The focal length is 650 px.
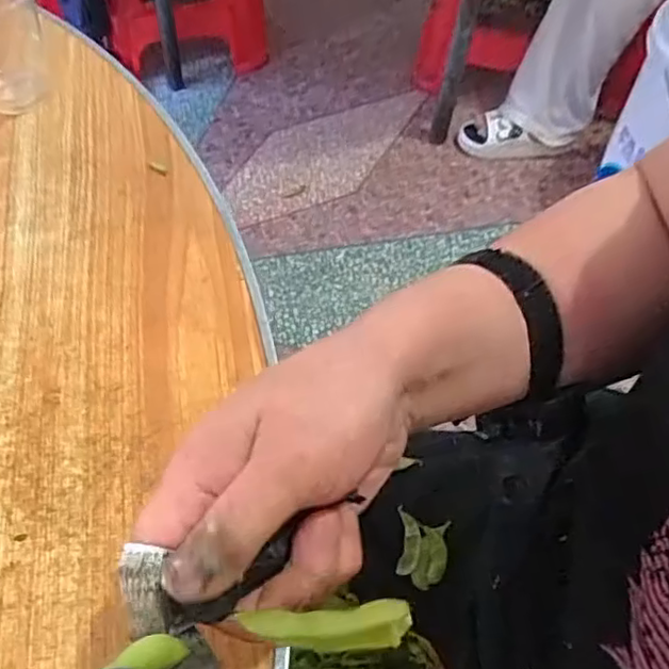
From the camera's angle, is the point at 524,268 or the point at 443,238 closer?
the point at 524,268

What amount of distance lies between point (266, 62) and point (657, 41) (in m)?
0.861

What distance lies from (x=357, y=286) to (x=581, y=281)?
3.344 ft

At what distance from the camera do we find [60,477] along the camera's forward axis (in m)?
0.287

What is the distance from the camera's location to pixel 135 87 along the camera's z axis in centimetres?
46.7

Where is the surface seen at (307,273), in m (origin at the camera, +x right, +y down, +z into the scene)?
(-0.064, -0.108, 1.349)

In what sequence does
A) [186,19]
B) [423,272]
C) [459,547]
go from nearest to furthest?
[459,547] < [423,272] < [186,19]

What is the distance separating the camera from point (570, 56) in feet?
4.700

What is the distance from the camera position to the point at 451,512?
473 millimetres

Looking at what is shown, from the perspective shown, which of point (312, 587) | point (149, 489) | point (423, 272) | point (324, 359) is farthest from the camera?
point (423, 272)

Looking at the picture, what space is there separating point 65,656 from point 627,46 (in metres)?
1.518

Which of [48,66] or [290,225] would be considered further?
[290,225]

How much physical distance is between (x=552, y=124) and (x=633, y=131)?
229mm

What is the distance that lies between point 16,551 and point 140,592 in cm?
10.8

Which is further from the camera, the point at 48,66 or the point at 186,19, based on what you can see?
the point at 186,19

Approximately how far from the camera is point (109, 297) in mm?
359

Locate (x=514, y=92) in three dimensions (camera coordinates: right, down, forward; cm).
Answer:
(32.8, -45.0, 150.8)

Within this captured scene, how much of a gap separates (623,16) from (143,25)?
1.022 meters

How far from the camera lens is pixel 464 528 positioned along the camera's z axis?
470mm

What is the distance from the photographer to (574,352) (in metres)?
0.317

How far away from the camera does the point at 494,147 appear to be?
5.034 ft

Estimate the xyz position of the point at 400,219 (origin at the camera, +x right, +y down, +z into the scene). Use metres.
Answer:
(0.116, -0.215, 1.460)

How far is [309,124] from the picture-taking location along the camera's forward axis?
1619 millimetres
